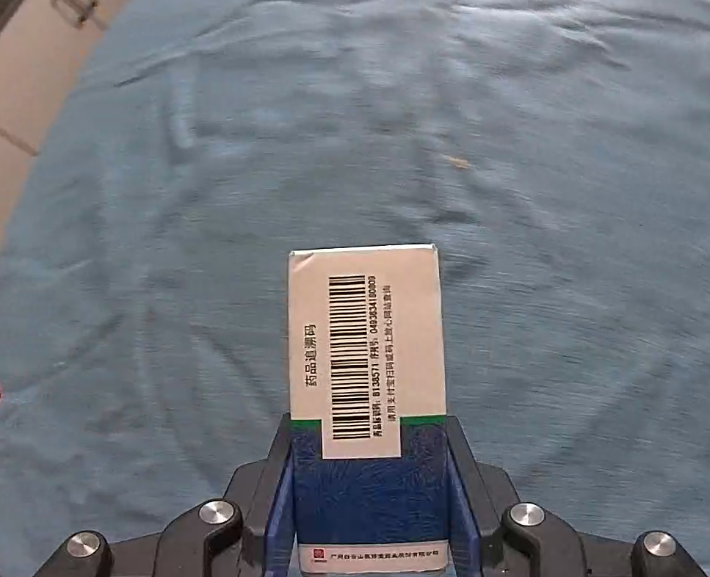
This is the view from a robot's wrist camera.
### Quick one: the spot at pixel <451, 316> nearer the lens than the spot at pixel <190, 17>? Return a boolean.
true

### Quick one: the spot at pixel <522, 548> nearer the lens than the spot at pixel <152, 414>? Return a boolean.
true

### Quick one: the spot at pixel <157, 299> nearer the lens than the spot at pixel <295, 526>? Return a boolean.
false

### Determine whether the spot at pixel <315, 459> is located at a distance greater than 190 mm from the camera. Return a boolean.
false

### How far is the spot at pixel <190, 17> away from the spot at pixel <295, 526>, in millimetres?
392

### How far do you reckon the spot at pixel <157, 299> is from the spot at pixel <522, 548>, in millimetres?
218

